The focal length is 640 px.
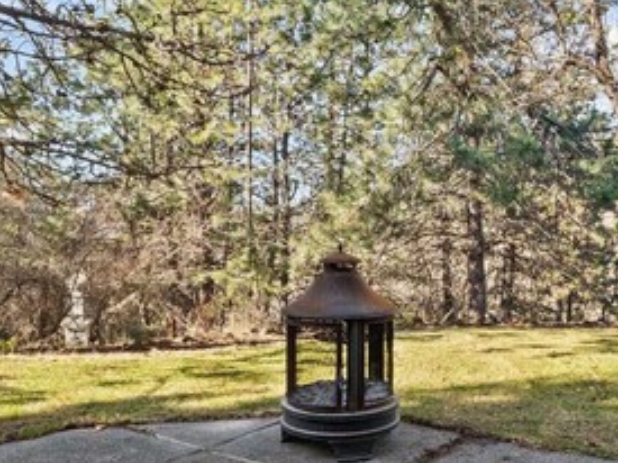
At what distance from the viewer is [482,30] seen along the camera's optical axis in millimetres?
7765

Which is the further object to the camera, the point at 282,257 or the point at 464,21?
the point at 282,257

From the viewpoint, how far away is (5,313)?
9.31m

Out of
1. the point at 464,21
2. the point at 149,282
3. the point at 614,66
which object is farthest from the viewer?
the point at 149,282

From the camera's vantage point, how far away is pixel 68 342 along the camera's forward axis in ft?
30.0

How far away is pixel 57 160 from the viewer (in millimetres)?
7341

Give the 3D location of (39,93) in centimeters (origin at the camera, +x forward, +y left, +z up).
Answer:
(738, 288, 150)

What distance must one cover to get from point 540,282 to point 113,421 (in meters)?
9.04

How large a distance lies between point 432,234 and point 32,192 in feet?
19.1

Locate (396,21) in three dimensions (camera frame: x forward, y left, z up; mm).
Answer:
(9042, -1280, 2977)

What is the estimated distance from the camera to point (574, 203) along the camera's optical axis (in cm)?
1056

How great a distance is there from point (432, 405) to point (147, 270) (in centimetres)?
599

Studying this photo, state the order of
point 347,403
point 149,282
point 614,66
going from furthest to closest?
point 149,282 > point 614,66 > point 347,403

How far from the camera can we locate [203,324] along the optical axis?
975cm

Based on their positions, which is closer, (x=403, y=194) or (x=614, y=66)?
(x=614, y=66)

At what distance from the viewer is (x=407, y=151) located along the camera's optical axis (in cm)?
930

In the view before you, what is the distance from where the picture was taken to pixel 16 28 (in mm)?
6403

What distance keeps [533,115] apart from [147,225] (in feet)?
18.9

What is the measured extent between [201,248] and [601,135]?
6308 mm

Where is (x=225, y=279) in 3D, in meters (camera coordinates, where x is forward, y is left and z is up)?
(9.45, 1.15, -0.71)

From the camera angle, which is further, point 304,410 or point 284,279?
point 284,279

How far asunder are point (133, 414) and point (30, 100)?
13.7 feet

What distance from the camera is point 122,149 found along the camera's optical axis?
8620mm
